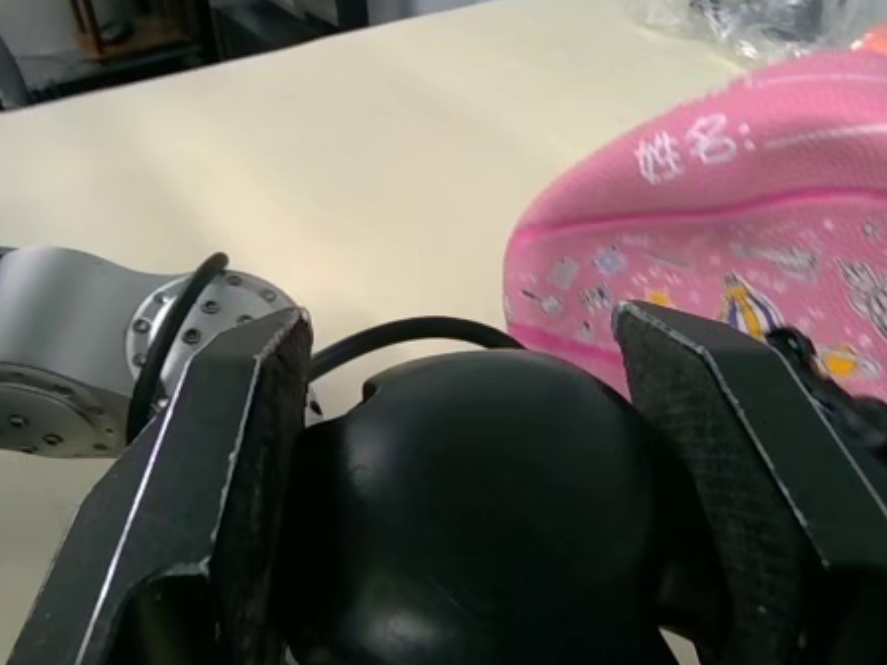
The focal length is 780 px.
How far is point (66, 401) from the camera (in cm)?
23.2
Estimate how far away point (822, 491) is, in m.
0.060
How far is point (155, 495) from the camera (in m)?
0.063
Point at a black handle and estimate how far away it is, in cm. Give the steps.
Position in the image: (497, 554)
Edge pixels: (290, 578), (672, 547)
Apparent span = √((672 - 290)² + (578 - 547)²) = 383 px
True span ≈ 3.6 cm
Distance from the camera = focal length · true span / apparent span = 780 · 3.6 / 383 = 7.3 cm
